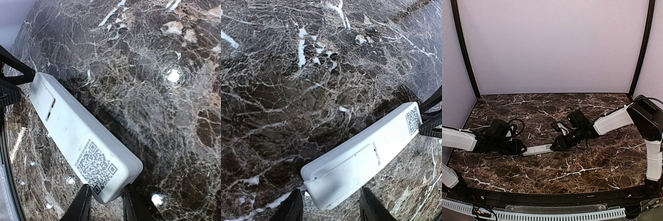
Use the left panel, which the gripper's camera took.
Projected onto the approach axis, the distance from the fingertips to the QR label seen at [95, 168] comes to 7 mm.
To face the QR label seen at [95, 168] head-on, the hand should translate 8 mm left and 15 mm up.
